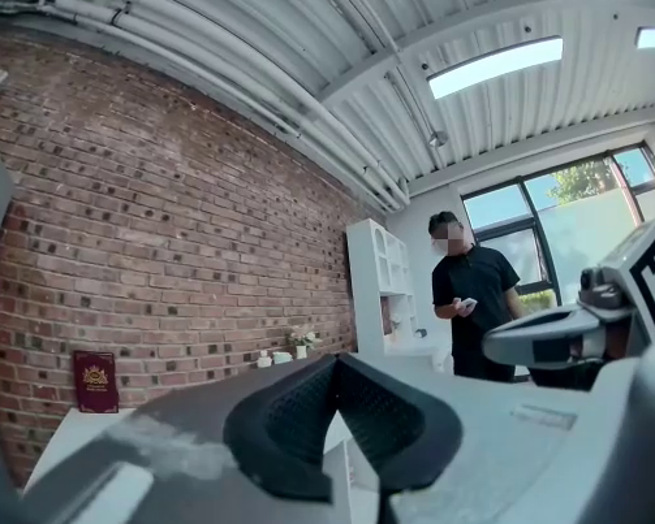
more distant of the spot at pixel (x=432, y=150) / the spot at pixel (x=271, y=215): The spot at pixel (x=432, y=150)
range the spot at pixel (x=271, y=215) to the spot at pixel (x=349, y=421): 1.3 meters
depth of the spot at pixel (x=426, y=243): 2.4 meters
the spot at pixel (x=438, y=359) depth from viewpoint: 1.2 meters
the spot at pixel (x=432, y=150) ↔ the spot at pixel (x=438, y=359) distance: 2.3 meters
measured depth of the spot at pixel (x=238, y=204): 1.1 meters
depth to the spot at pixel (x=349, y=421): 0.1 meters
